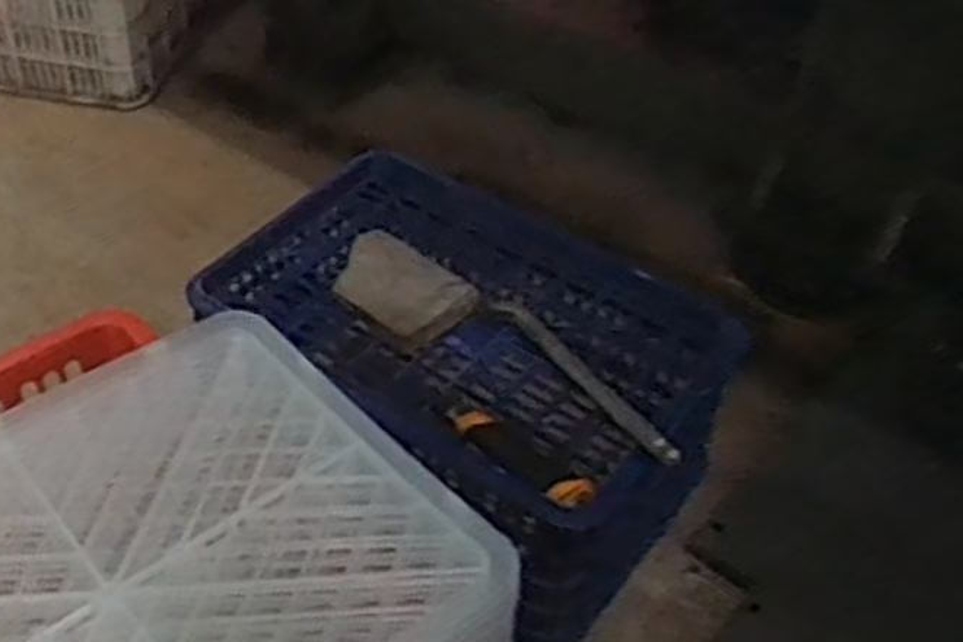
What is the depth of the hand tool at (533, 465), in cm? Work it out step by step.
Edges: (456, 414), (586, 501)
Physical size across the line of sight ≈ 14.2 cm
Size in pixels = √((586 - 456)² + (501 - 414)²) = 156 px
Focal length ≈ 1170 px
Distance = focal length · physical size / size in pixels = 1170 · 14.2 / 156 = 106.5 cm
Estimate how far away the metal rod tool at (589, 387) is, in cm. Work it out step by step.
Edges: (499, 301), (678, 462)
Physical size across the line of sight ≈ 22.9 cm
Size in pixels = √((678 - 499)² + (462 - 301)²) = 241 px
Distance = focal length · physical size / size in pixels = 1170 · 22.9 / 241 = 111.2 cm
